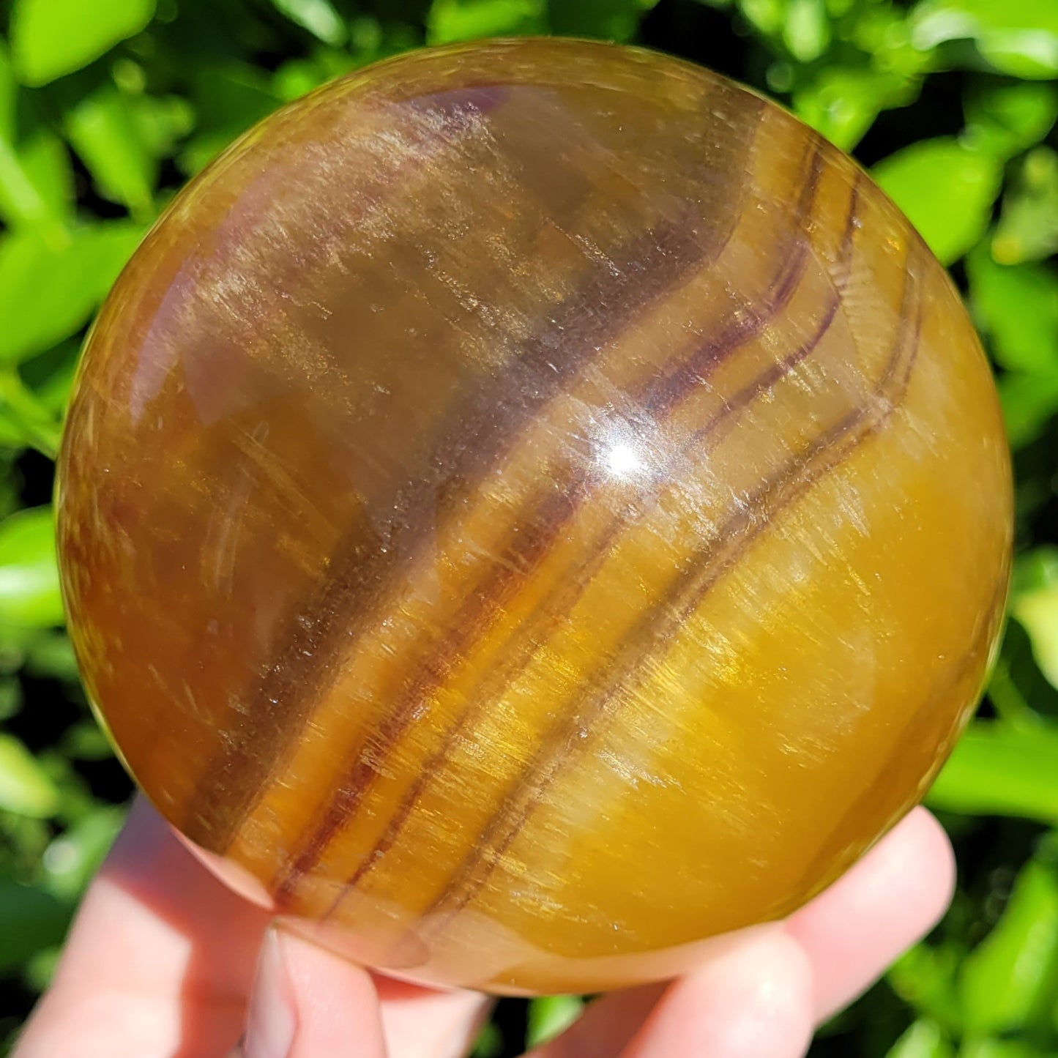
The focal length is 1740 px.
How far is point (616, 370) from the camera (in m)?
0.142
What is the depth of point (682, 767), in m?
0.144
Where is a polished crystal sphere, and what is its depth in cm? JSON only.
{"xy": [534, 514], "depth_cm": 14.0}
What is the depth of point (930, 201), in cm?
19.7
